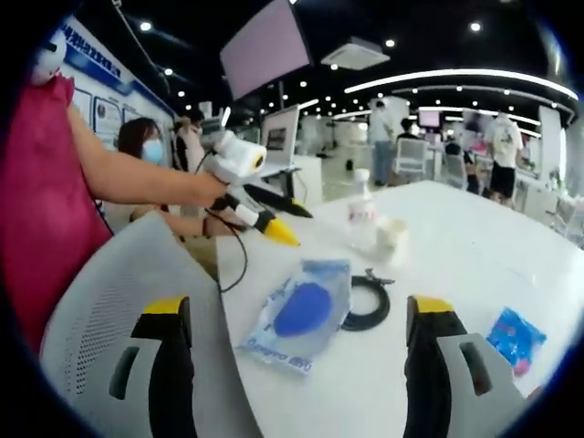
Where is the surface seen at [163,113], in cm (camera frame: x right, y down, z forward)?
(-296.8, -228.5, 314.8)

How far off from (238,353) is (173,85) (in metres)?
4.713

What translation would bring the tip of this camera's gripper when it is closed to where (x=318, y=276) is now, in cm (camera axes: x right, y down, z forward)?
(2.9, 5.3, 19.7)

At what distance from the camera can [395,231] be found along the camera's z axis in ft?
1.110

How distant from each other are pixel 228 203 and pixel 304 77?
490.8 centimetres

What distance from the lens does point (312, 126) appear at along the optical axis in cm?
484.6

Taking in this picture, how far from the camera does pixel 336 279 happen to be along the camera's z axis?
30.4 centimetres

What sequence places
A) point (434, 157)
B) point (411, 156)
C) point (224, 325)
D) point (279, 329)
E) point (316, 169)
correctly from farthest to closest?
1. point (434, 157)
2. point (411, 156)
3. point (316, 169)
4. point (224, 325)
5. point (279, 329)

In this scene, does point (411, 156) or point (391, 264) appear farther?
point (411, 156)

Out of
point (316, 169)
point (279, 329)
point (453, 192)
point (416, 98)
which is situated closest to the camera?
point (279, 329)

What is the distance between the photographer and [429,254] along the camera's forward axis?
363 mm

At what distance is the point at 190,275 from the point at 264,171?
516 mm

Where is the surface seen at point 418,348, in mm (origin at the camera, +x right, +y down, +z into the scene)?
(49, 54, 52)

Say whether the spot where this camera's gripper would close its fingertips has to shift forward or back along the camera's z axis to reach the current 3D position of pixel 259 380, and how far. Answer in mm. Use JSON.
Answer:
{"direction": "forward", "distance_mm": 40}

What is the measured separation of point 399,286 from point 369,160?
166.22 inches

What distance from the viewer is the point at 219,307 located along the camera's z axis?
292 mm

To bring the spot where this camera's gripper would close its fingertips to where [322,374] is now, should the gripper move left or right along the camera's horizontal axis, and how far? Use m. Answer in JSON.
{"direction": "right", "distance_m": 0.021}

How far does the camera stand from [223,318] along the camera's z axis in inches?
10.81

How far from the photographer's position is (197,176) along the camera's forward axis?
280 millimetres

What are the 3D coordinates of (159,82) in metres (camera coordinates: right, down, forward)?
(-2.731, -2.654, 2.432)

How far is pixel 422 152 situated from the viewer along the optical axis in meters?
2.383

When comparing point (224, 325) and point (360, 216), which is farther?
point (360, 216)

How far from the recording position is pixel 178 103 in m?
3.688

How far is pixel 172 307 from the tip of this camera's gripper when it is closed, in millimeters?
92

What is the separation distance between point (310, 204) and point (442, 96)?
4.978 metres

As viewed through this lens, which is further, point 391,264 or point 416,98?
point 416,98

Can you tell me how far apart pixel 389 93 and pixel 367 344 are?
223.90 inches
